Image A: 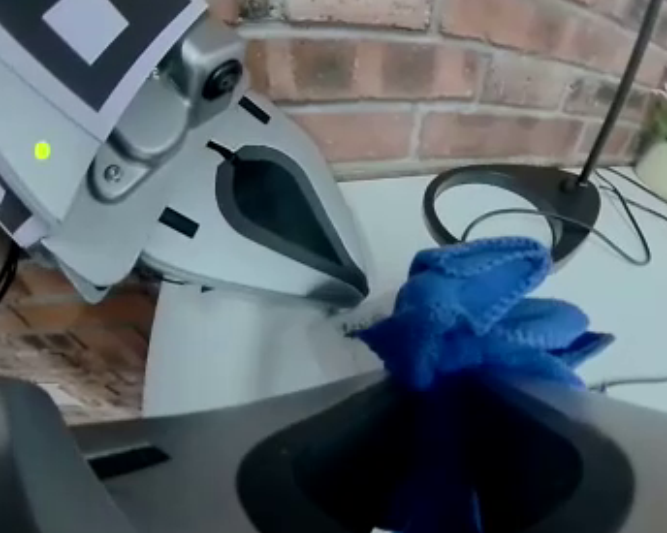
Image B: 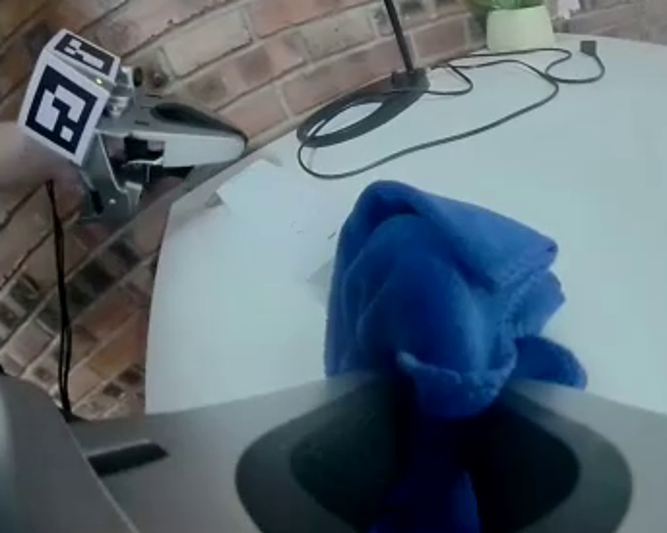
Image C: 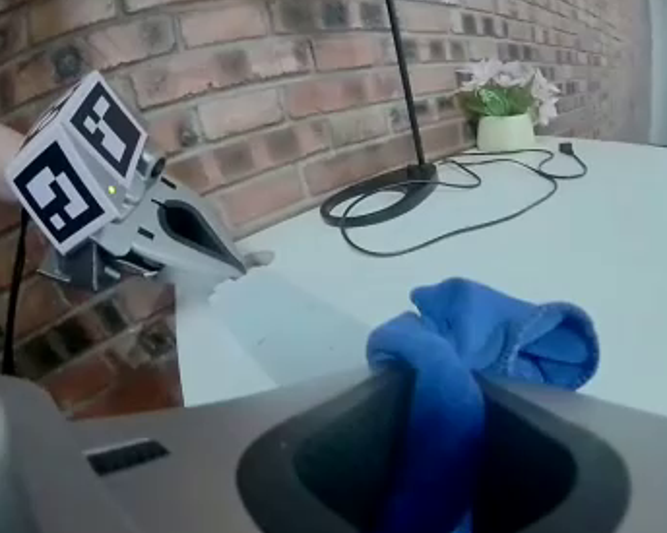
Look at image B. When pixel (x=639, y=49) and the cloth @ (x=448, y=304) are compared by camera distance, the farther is pixel (x=639, y=49).
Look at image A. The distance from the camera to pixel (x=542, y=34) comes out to 167 mm.
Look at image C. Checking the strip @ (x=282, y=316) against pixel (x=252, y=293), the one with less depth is the strip @ (x=282, y=316).
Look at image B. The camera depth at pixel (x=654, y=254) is 86 mm.
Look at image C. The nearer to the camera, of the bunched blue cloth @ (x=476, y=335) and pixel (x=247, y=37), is the bunched blue cloth @ (x=476, y=335).
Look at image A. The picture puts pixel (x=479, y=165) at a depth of 264 mm.
